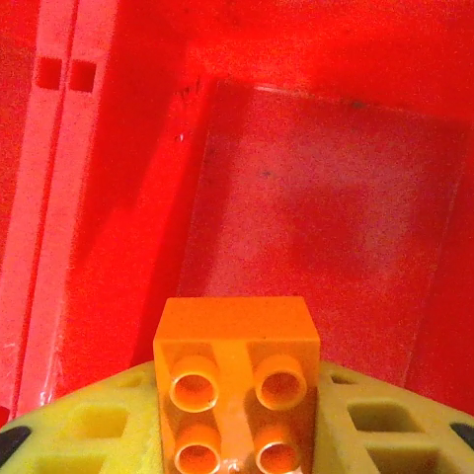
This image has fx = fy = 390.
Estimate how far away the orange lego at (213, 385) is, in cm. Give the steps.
True size ≈ 3.0 cm
Edges: (157, 385), (316, 385)
Size in pixels = 316 − 157 = 159 px
Distance = focal length × true size ÷ size in pixels = 390 × 3.0 ÷ 159 = 7.4 cm
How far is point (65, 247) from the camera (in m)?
0.091
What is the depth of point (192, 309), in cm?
8.2
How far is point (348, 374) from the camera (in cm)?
8.2
